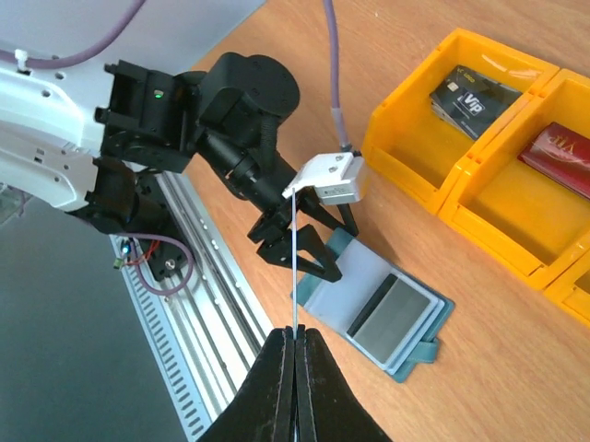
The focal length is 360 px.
Seen from the camera, the point at (80,99) lies at a depth of 277 mm.
In the depth comparison of the point at (52,84) and the point at (517,390), the closer one is the point at (52,84).
Looking at the point at (312,44) and the point at (493,305), the one further back is the point at (312,44).
The vector from the point at (276,24) to the point at (80,99) has a length of 453 mm.
